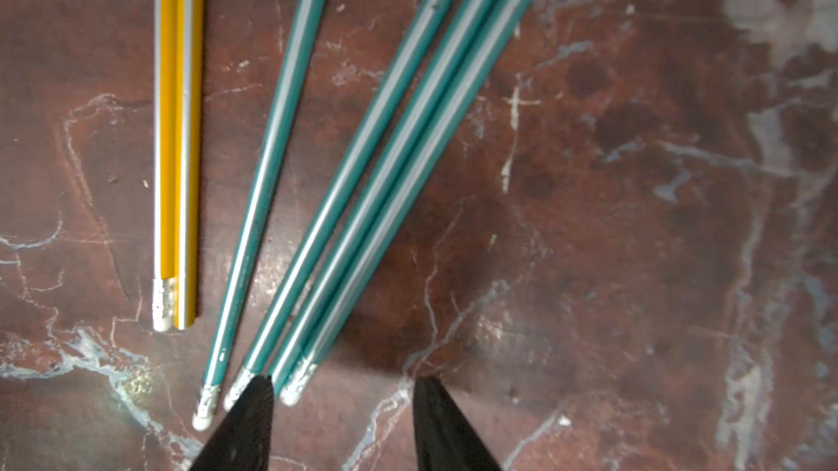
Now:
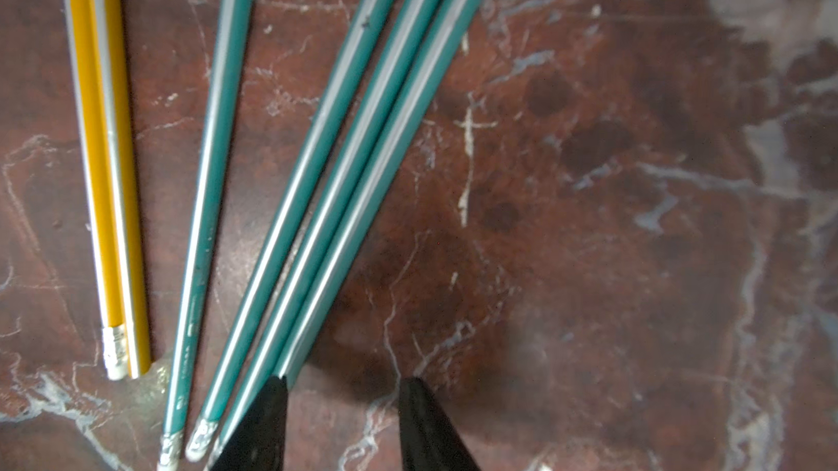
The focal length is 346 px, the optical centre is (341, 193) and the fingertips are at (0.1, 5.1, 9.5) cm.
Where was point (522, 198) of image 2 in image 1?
[558, 169]
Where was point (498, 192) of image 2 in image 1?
[537, 162]
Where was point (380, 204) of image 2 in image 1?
[430, 170]
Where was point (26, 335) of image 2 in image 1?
[67, 289]
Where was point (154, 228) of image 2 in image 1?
[212, 186]
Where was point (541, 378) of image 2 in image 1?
[565, 333]
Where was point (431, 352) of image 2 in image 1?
[467, 309]
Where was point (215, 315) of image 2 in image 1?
[266, 270]
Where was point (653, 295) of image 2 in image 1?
[667, 258]
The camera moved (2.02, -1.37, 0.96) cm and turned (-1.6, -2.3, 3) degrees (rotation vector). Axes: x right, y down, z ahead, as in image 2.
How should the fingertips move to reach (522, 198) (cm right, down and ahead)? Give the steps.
In image 1: (558, 169)
Lens distortion: small
With the camera's turn undone = (558, 169) rotated by (1.6, 2.3, -3) degrees = (577, 146)
Shift in x = 577 - 522 = 55 px
Pixels from centre = 577 - 341 = 236 px
Depth = (focal length · move right - pixels from centre · move ahead) / shift = (346 · 2.02 - 236 · 0.96) / 55 = (698.92 - 226.56) / 55 = 472.36 / 55 = 8.6 cm
Right of the camera = (x - centre x) · depth / focal length = (522 - 341) · 8.6 / 346 = 4.5 cm
Down from the camera = (y - centre y) · depth / focal length = (198 - 193) · 8.6 / 346 = 0.1 cm
Offset = (right, down, depth) - fingertips = (4.5, 0.1, 8.6) - (0.1, 5.1, 9.5) = (4.4, -5.0, -0.9) cm
Between the fingers? no
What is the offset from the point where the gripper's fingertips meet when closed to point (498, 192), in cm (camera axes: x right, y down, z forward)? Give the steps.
In image 1: (537, 162)
Lens distortion: small
With the camera's turn undone = (537, 162) rotated by (1.6, 2.3, -3) degrees = (554, 140)
Shift in x = 554 - 498 = 56 px
Pixels from centre = 554 - 341 = 213 px
Depth = (focal length · move right - pixels from centre · move ahead) / shift = (346 · 2.02 - 213 · 0.96) / 56 = (698.92 - 204.48) / 56 = 494.44 / 56 = 8.8 cm
Right of the camera = (x - centre x) · depth / focal length = (498 - 341) · 8.8 / 346 = 4.0 cm
Down from the camera = (y - centre y) · depth / focal length = (192 - 193) · 8.8 / 346 = 0.0 cm
Offset = (right, down, depth) - fingertips = (4.0, 0.0, 8.8) - (0.1, 5.1, 9.5) = (3.9, -5.1, -0.7) cm
Between the fingers? no
